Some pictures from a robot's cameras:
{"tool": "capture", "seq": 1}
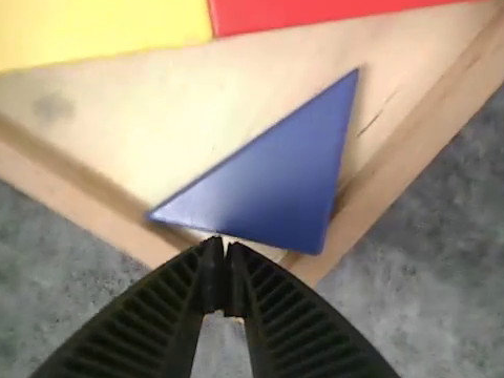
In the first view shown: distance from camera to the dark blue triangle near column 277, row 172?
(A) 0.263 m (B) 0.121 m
(B) 0.121 m
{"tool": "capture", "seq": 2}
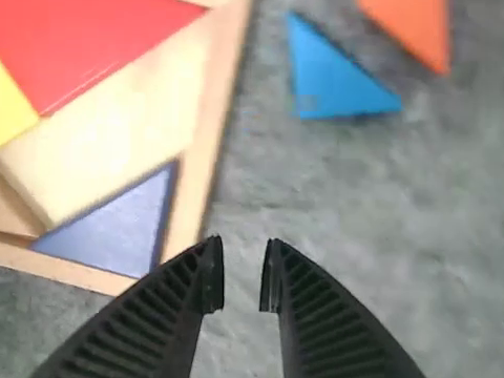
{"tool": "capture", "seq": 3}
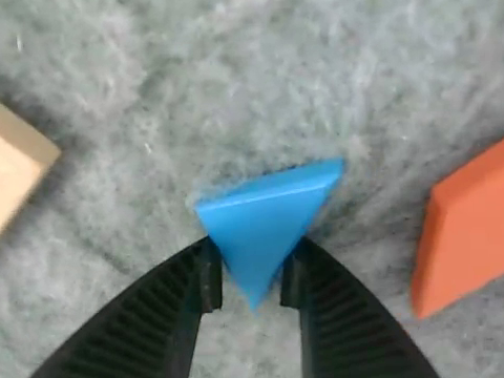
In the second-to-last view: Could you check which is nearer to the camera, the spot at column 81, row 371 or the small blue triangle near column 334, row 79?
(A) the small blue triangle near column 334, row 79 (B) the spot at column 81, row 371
(B) the spot at column 81, row 371
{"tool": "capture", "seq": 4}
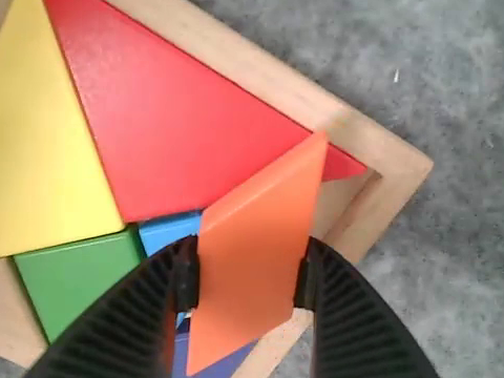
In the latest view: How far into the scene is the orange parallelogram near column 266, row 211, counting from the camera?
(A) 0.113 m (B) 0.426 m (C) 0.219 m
(A) 0.113 m
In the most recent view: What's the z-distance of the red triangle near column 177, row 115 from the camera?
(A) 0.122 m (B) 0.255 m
(A) 0.122 m
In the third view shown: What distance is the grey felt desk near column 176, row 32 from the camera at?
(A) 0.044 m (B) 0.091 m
(B) 0.091 m
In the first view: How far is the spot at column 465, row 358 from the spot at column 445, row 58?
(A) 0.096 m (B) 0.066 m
(A) 0.096 m
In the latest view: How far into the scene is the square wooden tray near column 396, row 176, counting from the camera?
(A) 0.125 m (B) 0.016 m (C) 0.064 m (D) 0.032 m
(A) 0.125 m
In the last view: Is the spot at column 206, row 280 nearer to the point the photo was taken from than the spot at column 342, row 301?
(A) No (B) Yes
(A) No
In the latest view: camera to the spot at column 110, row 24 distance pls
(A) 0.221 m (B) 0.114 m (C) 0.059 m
(B) 0.114 m
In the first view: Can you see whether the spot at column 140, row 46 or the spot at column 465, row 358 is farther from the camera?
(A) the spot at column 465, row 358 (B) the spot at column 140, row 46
(A) the spot at column 465, row 358
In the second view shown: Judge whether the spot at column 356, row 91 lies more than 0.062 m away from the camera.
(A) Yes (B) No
(A) Yes
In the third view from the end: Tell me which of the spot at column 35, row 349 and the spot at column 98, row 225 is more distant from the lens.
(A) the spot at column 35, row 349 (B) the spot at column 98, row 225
(A) the spot at column 35, row 349
